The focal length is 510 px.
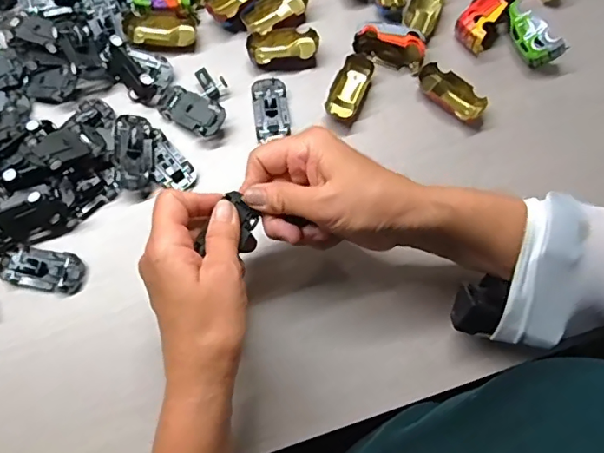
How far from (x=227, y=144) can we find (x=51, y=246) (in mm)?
168

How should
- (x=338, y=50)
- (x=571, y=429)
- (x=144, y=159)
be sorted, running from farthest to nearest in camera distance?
(x=338, y=50) > (x=144, y=159) > (x=571, y=429)

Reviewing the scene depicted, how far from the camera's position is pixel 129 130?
424 millimetres

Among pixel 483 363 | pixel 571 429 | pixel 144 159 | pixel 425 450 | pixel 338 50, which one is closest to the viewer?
pixel 571 429

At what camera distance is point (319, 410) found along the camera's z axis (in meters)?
0.38

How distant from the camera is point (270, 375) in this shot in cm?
38.7

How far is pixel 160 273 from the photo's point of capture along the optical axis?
0.990 feet

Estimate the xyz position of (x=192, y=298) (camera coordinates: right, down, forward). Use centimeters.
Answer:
(-6.4, 4.2, 29.5)

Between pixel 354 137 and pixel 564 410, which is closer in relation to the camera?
pixel 564 410

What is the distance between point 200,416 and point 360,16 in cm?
38.2

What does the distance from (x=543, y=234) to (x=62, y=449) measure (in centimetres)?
37.8

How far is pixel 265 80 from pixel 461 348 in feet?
0.92

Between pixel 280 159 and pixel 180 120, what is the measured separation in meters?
0.14

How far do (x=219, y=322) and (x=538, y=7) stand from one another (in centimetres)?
43.2

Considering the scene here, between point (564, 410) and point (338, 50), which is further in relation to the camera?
point (338, 50)

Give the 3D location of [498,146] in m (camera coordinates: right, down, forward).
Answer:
(0.175, -0.072, 0.453)

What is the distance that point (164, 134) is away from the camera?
44.4 cm

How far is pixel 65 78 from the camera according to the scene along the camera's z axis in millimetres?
443

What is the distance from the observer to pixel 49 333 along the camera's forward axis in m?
0.40

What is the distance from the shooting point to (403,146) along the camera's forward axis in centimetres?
45.5

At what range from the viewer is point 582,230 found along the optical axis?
0.33 metres

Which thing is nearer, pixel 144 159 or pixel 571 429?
pixel 571 429

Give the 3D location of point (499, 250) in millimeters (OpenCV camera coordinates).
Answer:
(132, 16, 341)
